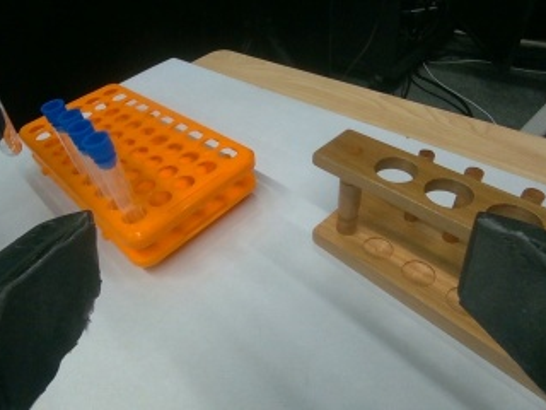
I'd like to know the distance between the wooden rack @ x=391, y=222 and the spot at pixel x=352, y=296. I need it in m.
approximately 0.063 metres
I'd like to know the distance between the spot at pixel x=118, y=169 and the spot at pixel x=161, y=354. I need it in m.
approximately 0.121 metres
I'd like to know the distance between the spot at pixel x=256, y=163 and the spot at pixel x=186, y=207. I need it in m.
approximately 0.123 metres
